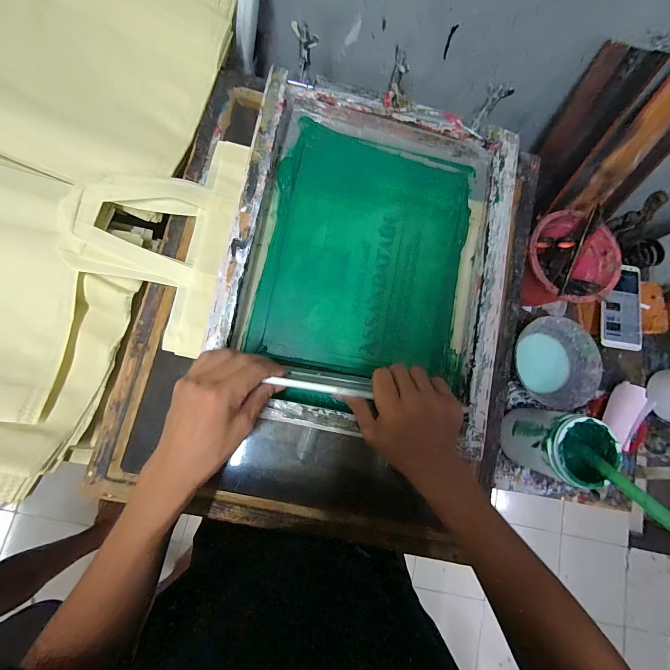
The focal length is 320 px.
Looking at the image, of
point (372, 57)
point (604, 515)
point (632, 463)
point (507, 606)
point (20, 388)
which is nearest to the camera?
point (507, 606)

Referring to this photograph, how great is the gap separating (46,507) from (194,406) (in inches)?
63.65

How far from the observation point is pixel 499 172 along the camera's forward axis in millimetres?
437

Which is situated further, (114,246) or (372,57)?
(372,57)

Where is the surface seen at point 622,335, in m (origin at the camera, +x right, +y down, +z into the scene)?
(0.510, 0.000, 0.562)

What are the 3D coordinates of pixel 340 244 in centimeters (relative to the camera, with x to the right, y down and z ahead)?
(0.8, -12.5, 43.4)

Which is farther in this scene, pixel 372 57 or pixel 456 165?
pixel 372 57

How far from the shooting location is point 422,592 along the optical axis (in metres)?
1.18

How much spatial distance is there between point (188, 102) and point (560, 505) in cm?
179.3

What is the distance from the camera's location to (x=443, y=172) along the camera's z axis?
1.526 ft

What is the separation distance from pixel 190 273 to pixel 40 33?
37.9 centimetres

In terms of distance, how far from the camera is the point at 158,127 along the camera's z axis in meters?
0.45

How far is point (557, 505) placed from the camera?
1331 mm

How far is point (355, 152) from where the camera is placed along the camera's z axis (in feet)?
1.48

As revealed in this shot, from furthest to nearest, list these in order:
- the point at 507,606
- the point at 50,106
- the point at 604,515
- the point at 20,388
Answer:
the point at 604,515 > the point at 50,106 > the point at 20,388 > the point at 507,606

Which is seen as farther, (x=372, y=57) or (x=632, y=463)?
(x=632, y=463)

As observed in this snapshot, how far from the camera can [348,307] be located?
427mm

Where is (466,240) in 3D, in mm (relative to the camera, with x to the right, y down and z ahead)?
(189, -137, 457)

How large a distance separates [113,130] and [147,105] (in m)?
0.06

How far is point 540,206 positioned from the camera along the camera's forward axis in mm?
575

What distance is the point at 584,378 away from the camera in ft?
1.83

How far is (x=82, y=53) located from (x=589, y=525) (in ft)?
6.65

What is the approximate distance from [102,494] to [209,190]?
399mm
